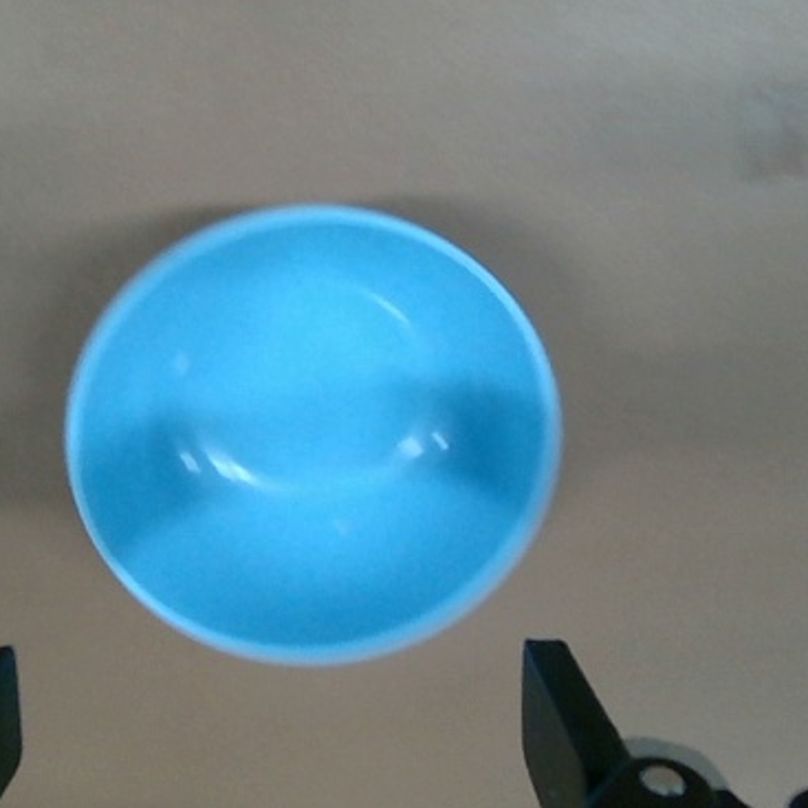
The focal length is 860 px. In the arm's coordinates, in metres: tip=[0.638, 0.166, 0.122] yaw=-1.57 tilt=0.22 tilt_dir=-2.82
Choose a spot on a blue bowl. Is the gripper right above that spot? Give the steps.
Blue bowl: pixel (313, 410)
Where the gripper would land: (269, 422)
Error right in the picture ≈ 0.014 m
Error up in the picture ≈ 0.003 m
Picture right, in the arm's axes = (cos(yaw), sin(yaw)) = (cos(-1.57), sin(-1.57)) = (0.001, -1.000)
Picture up, in the arm's axes = (-sin(yaw), cos(yaw)) = (1.000, 0.001)
Move = error right × picture right + error up × picture up = 0.014 × (0.001, -1.000) + 0.003 × (1.000, 0.001) = (0.003, -0.014) m
New position = tip + move = (0.638, 0.166) + (0.003, -0.014) = (0.641, 0.152) m
Length of the move = √(0.003² + (-0.014)²) = 0.014 m
Lined up (within 0.02 m)? 0.014 < 0.02, so yes
